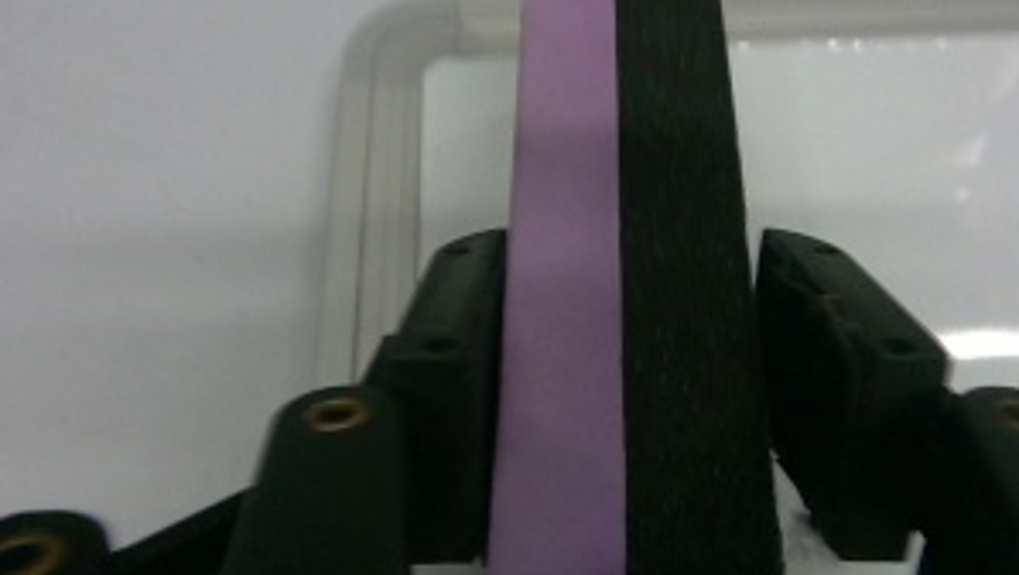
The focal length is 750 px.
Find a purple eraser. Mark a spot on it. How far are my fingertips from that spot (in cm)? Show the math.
Where the fingertips would meet: pixel (627, 317), depth ≈ 11.4 cm
Purple eraser: pixel (555, 521), depth ≈ 6.4 cm
Forward = object depth − fingertip depth = 6.4 − 11.4 = -5.0 cm
Right of the fingertips ≈ -1.0 cm
Down from the fingertips ≈ 1.5 cm
Distance = √(forward² + right² + down²) = √((-5.0)² + (-1.0)² + 1.5²) = 5.3 cm
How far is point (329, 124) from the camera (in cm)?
16.8
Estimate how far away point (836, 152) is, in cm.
15.5
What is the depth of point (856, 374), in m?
0.072
